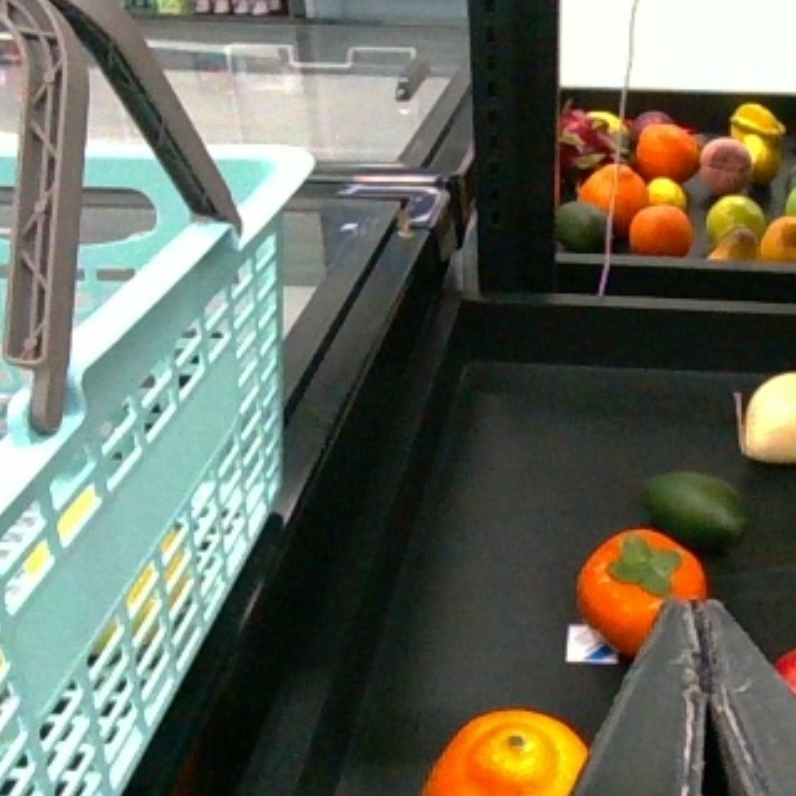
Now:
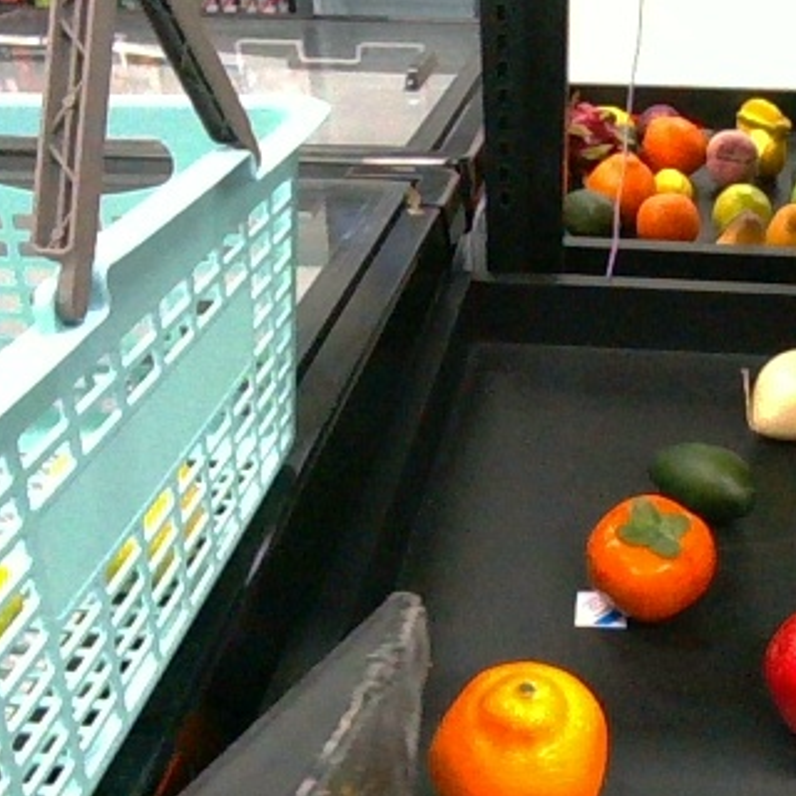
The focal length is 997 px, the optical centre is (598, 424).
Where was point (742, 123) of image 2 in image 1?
[736, 128]
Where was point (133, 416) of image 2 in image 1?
[113, 502]
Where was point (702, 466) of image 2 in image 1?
[694, 496]
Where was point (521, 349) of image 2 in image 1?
[513, 368]
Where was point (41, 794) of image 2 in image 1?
out of view
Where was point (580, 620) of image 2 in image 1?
[572, 655]
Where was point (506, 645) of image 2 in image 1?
[497, 682]
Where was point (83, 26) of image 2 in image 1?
[54, 128]
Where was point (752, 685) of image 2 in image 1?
hidden
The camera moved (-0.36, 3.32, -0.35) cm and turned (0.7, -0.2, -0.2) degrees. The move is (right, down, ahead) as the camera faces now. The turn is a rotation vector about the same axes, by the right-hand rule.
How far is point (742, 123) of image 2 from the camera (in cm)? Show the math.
Match in image 1: (736, 128)
Lens distortion: small
Without the rotation = (736, 128) rotated by (-0.7, 0.2, 0.2) degrees = (740, 142)
Shift in y = 142 - 123 = 19 px
Pixels from centre = 142 - 424 = -282 px
Depth = (focal length * move down - pixels from centre * move ahead) / shift = (997 * 3.32 - (-282) * (-0.35)) / 19 = (3310.04 - 98.7) / 19 = 3211.34 / 19 = 169.0 cm
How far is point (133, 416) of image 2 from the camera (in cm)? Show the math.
Match in image 1: (113, 502)
Lens distortion: small
Without the rotation = (113, 502) rotated by (-0.7, 0.2, 0.2) degrees = (117, 512)
Shift in y = 512 - 416 = 96 px
Pixels from centre = 512 - 424 = 88 px
Depth = (focal length * move down - pixels from centre * move ahead) / shift = (997 * 3.32 - 88 * (-0.35)) / 96 = (3310.04 - (-30.8)) / 96 = 3340.84 / 96 = 34.8 cm
